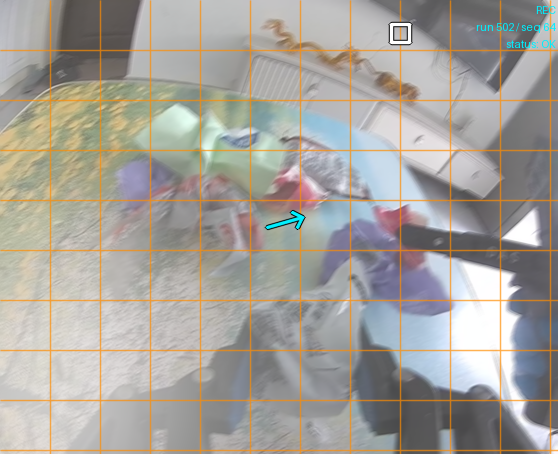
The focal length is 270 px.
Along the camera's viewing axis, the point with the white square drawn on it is 1045 mm out.
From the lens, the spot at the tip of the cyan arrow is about 232 mm away.
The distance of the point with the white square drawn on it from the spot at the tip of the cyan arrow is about 1434 mm.
